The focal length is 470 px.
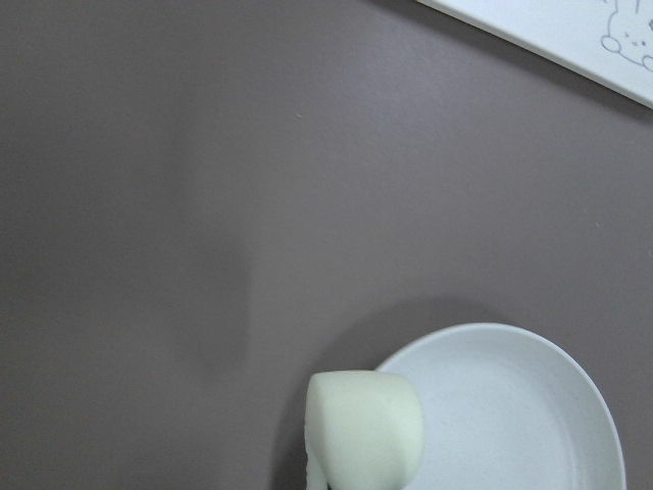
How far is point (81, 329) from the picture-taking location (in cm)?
23.0

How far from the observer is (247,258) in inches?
10.11

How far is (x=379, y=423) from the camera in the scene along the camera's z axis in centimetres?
13.2

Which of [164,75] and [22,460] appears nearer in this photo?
[22,460]

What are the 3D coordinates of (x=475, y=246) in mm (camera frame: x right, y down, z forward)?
(94, -1, 301)

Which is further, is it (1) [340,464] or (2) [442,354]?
(2) [442,354]

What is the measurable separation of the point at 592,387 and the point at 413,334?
11.2cm

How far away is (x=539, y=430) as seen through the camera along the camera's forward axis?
29.3 cm

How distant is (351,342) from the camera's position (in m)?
0.269

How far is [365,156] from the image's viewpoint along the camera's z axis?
0.933 feet

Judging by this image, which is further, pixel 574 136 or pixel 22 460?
pixel 574 136

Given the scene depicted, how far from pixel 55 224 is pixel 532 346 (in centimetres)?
26.4

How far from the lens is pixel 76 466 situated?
0.732 ft

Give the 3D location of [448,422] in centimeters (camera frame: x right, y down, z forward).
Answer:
(7.1, 10.2, 27.7)

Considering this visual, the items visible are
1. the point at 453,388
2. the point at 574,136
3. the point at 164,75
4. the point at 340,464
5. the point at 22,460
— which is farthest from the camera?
the point at 574,136

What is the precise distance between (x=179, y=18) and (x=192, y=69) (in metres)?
0.029

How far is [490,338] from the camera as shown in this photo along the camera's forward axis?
0.270 metres

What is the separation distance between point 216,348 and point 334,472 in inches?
5.21

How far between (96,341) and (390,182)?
0.182m

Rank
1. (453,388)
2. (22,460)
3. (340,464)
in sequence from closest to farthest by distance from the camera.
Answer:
(340,464) < (22,460) < (453,388)

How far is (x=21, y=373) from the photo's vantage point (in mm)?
221

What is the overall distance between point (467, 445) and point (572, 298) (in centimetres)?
12.4

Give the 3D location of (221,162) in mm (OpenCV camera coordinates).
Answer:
(-57, -46, 258)
